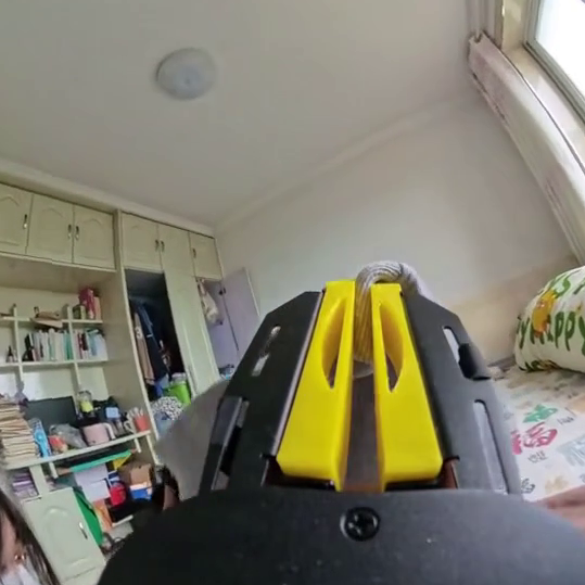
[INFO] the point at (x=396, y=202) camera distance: 2.8 m
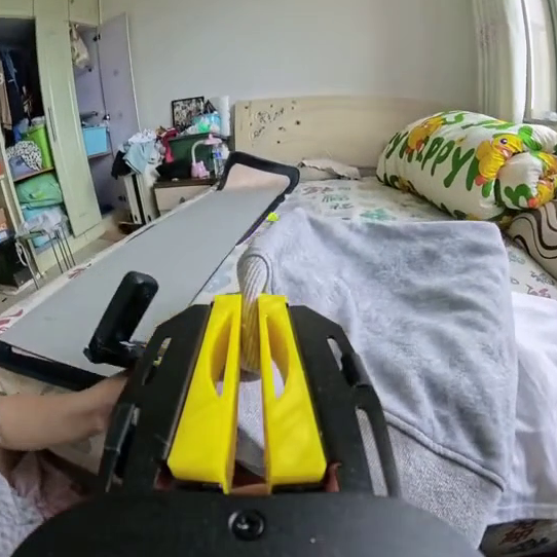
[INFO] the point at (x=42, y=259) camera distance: 2.1 m
